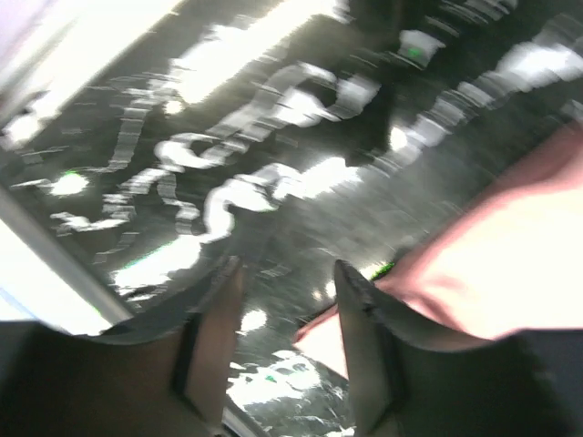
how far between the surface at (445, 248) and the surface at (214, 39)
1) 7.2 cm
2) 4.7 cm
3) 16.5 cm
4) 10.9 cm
3) 16.5 cm
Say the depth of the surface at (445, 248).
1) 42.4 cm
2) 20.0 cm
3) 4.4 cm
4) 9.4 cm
2) 20.0 cm
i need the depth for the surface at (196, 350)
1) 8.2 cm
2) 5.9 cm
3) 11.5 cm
1) 8.2 cm
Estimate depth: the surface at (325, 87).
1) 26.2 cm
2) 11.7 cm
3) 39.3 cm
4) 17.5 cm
4) 17.5 cm
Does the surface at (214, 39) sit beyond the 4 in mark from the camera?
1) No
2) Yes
2) Yes
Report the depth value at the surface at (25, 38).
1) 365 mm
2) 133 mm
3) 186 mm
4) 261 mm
3) 186 mm
